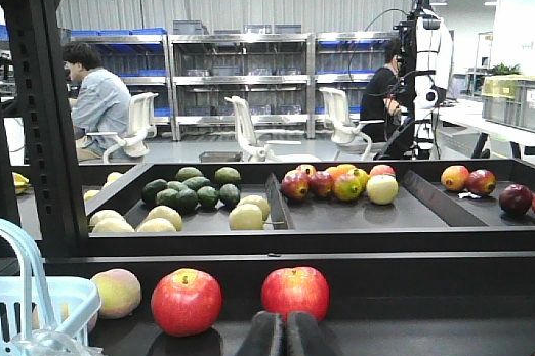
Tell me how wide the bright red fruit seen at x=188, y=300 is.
It measures about 9.6 centimetres.
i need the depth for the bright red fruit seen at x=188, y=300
68.1 centimetres from the camera.
